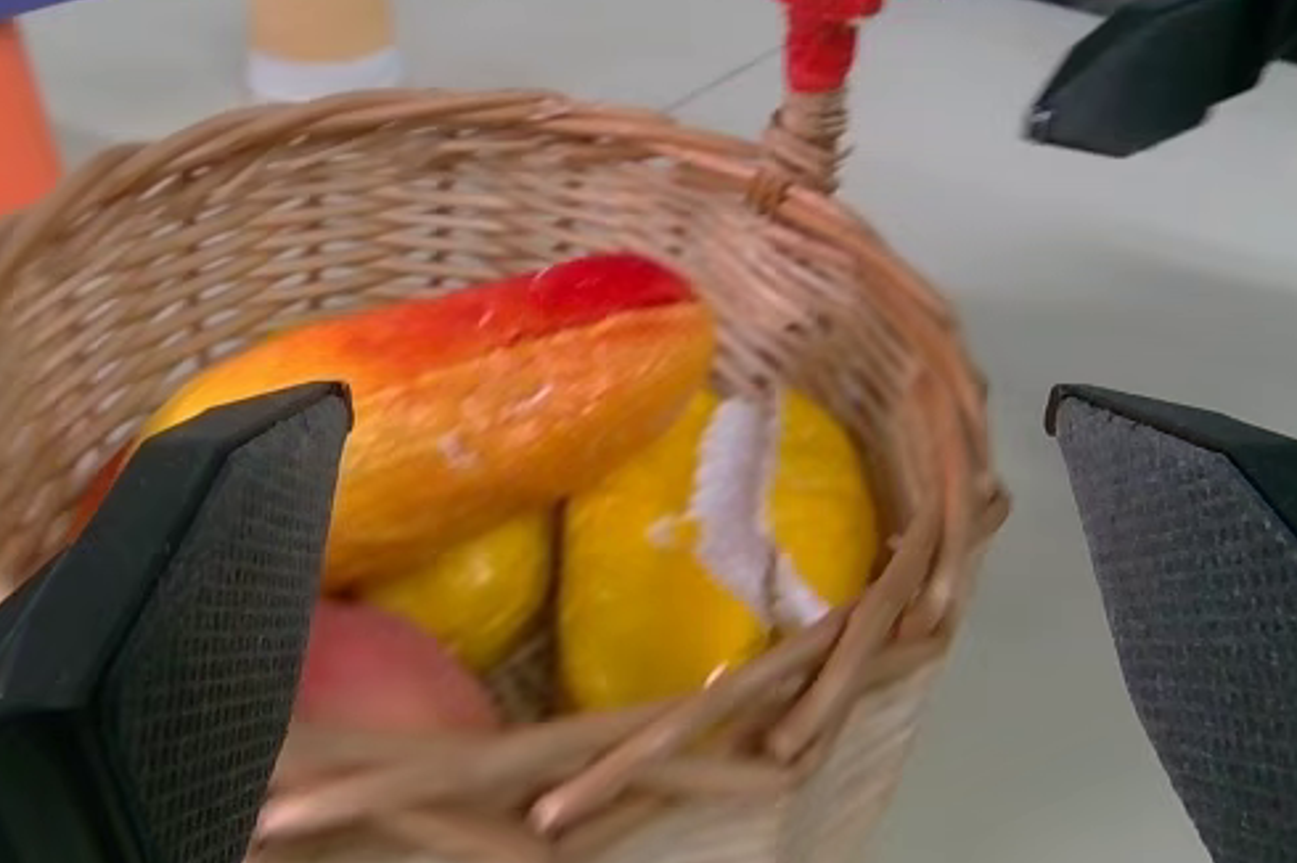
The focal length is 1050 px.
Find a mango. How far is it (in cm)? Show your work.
Pixel: (422, 406)
Edges: (396, 306), (500, 523)
Span in the image = √((500 - 396)² + (523 - 306)²) = 241 px
True span ≈ 5.0 cm
Depth = focal length · true span / span in the image = 1050 · 5.0 / 241 = 21.8 cm
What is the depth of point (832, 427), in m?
0.23
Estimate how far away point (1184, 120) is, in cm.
20.2
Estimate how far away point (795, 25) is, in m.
0.21
